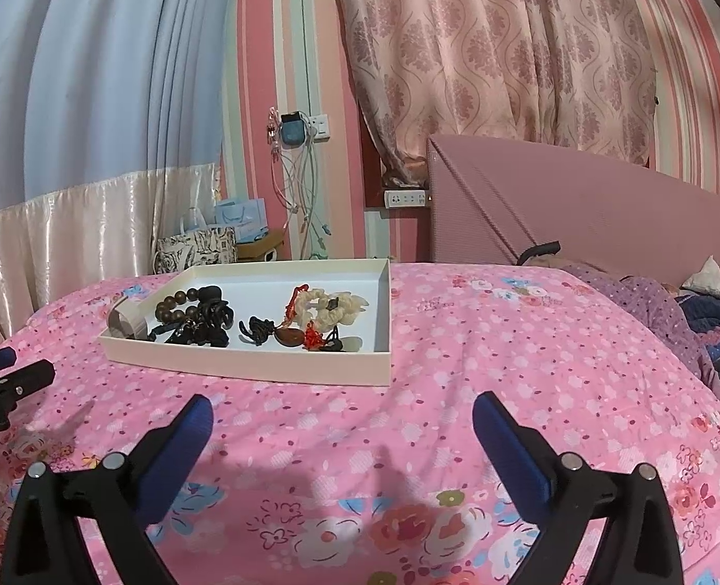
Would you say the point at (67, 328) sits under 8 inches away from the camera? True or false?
false
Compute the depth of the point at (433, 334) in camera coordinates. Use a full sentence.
Relative to the camera, the point at (433, 334) sits at a depth of 12.6 inches.
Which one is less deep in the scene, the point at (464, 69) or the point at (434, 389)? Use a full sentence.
Looking at the point at (464, 69) and the point at (434, 389), what sits nearer the lens is the point at (434, 389).
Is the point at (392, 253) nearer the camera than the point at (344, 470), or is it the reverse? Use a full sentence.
Depth-wise, of the point at (392, 253) and the point at (344, 470), the nearer is the point at (344, 470).
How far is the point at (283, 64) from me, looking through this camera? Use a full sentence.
In this image, the depth of the point at (283, 64) is roughly 36.7 inches.
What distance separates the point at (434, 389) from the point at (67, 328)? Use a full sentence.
From the point at (434, 389) to the point at (67, 328) it is 20.2 inches.
